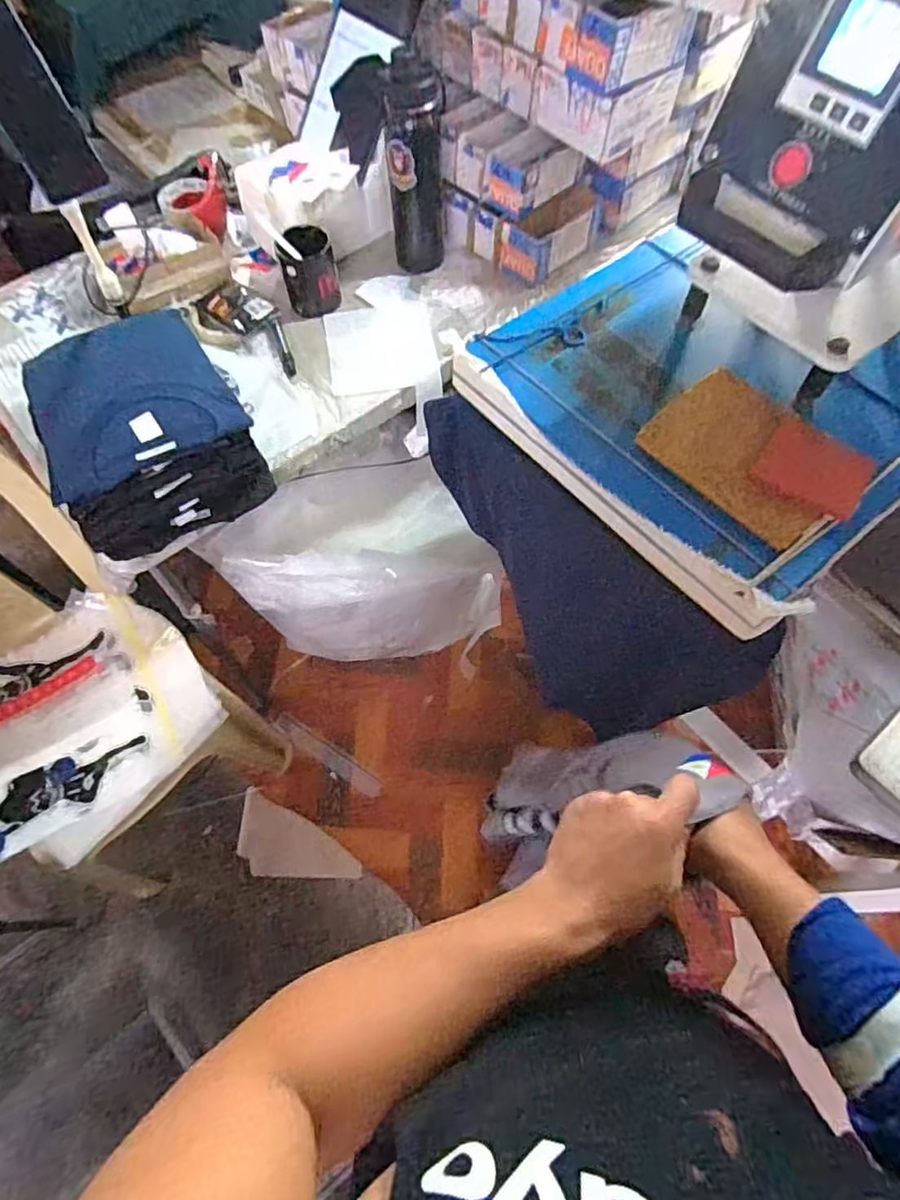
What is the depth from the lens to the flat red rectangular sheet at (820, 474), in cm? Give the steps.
Edge pixels: (765, 443), (861, 499)
Actual size parallel to the image plane ≈ 10.3 cm
Apparent size = √((861 - 765)² + (499 - 443)²) = 111 px
Focal length ≈ 610 px
Distance = focal length · actual size / apparent size = 610 · 10.3 / 111 = 56.6 cm
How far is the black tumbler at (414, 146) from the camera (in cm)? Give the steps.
Edge pixels: (413, 47), (413, 276)
Actual size parallel to the image plane ≈ 34.3 cm
Apparent size = 276 - 47 = 229 px
Distance = focal length · actual size / apparent size = 610 · 34.3 / 229 = 91.4 cm
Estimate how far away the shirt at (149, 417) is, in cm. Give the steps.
Edge pixels: (49, 486), (240, 401)
Actual size parallel to the image plane ≈ 25.6 cm
Apparent size = √((240 - 49)² + (486 - 401)²) = 209 px
Distance = focal length · actual size / apparent size = 610 · 25.6 / 209 = 74.7 cm
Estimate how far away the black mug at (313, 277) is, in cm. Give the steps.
Edge pixels: (298, 226), (320, 317)
Actual size parallel to the image plane ≈ 14.8 cm
Apparent size = √((320 - 298)² + (317 - 226)²) = 94 px
Distance = focal length · actual size / apparent size = 610 · 14.8 / 94 = 96.0 cm
